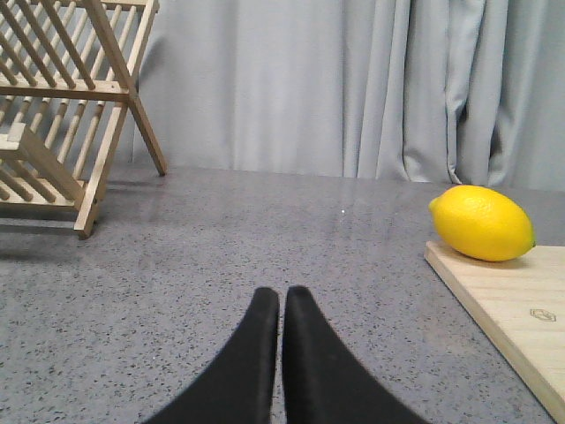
Grasp planning: width of the lemon at pixel (x=483, y=223) in mm?
Close to 63 mm.
nearer the camera? the lemon at pixel (x=483, y=223) or the wooden dish rack at pixel (x=64, y=106)
the lemon
